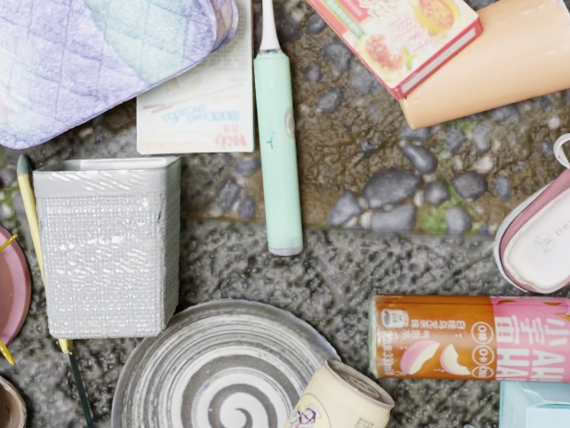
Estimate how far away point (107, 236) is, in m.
0.547
